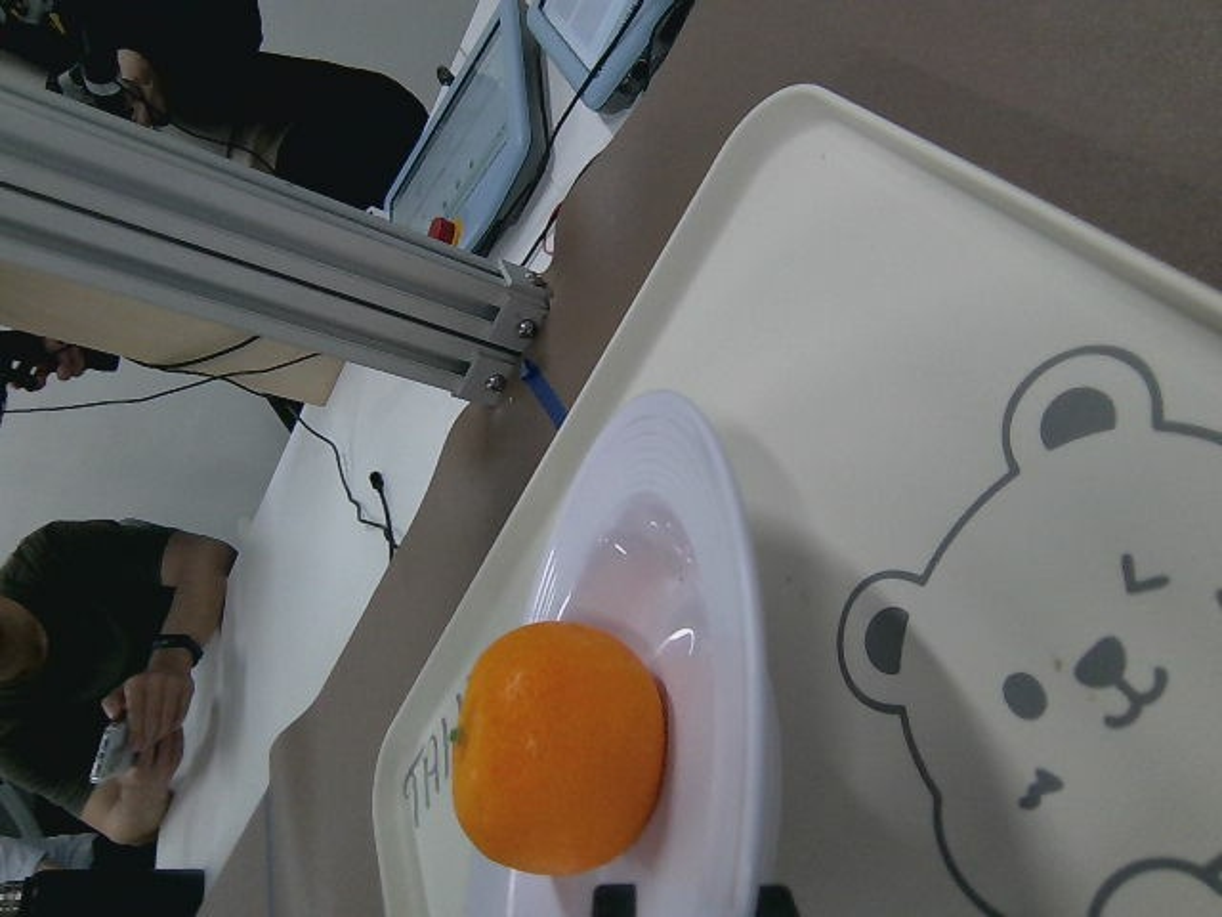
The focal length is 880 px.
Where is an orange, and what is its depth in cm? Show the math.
Position in the image: (562, 717)
Edges: (554, 874), (565, 624)
Size in the image = sqrt((565 - 554)^2 + (874 - 624)^2) = 250 px
Real size ≈ 5.3 cm
Depth = focal length * real size / size in the image = 880 * 5.3 / 250 = 18.7 cm
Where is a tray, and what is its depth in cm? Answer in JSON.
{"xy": [957, 390], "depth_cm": 22.7}
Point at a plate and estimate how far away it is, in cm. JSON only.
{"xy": [646, 562], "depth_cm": 21.8}
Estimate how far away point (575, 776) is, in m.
0.179
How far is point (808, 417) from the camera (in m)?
0.268
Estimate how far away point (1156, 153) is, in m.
0.201
